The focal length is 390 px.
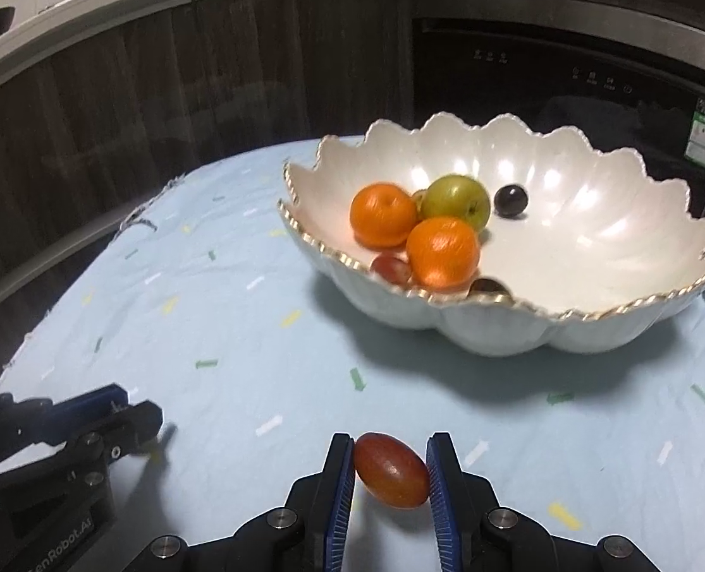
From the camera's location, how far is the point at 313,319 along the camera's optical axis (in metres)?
0.23

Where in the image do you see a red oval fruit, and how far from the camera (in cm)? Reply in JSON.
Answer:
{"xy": [390, 469], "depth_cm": 9.9}

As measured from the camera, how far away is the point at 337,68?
2.175 feet

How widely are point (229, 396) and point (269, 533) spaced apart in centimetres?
13.4

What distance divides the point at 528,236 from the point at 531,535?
0.25 meters

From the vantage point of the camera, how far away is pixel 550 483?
12.9cm

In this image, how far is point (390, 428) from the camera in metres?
0.16

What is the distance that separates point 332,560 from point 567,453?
12.6 cm

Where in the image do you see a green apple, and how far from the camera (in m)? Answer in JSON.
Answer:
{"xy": [456, 199], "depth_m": 0.241}

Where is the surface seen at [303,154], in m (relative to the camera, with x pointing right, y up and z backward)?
(-0.064, 0.167, -0.469)

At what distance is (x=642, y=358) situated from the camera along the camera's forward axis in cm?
16.9

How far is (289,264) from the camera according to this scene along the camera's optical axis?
27.9 centimetres

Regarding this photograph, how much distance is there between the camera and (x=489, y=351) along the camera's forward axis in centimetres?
15.6

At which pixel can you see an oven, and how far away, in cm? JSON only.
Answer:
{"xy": [573, 74], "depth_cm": 41.7}

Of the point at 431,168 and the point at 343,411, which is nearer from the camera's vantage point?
the point at 343,411

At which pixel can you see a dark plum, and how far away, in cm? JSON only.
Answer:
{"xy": [510, 199], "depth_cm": 27.9}

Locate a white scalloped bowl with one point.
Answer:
[606, 307]

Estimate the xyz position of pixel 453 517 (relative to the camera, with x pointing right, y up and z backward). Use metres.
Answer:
(0.021, -0.048, -0.068)

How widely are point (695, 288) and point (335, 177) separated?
248 mm

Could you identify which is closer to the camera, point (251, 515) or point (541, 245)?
point (251, 515)

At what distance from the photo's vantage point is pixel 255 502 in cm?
14.1

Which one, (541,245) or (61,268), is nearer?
(541,245)
